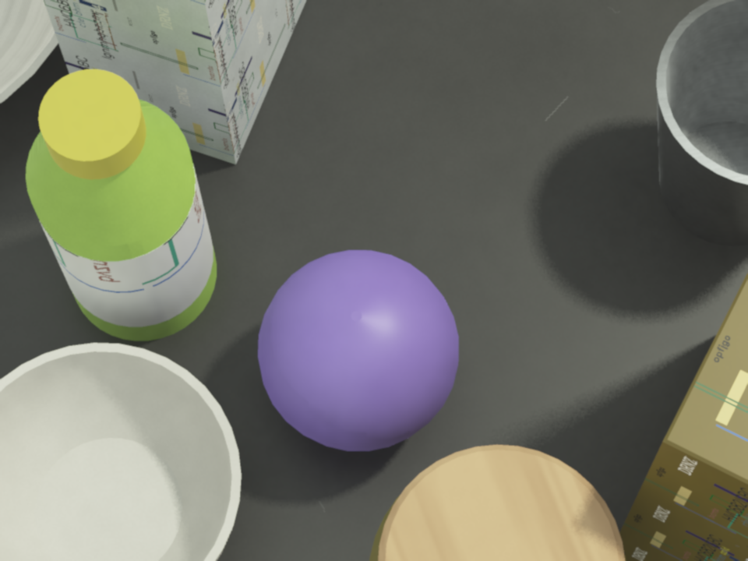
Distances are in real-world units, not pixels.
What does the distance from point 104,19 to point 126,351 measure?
0.109 m

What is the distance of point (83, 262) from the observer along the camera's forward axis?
1.950ft

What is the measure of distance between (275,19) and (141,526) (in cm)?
18.5

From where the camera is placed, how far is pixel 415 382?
1.955 feet

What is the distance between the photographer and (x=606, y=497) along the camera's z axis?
2.091ft

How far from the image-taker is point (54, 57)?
70.0cm

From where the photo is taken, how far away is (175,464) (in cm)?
63.7

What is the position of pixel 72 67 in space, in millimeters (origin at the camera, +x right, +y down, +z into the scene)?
(-105, -74, 655)

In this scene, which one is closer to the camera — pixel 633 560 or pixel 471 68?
pixel 633 560

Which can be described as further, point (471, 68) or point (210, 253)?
point (471, 68)

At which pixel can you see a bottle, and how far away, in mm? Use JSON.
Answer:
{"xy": [121, 207], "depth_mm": 568}

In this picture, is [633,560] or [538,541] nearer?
[538,541]

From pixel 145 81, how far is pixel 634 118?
180 mm

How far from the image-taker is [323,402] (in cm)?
59.5

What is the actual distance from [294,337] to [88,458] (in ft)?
0.311

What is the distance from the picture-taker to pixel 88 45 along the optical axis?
633mm

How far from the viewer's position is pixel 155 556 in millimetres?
627

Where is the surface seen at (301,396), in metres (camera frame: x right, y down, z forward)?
(-0.023, 0.037, 0.597)
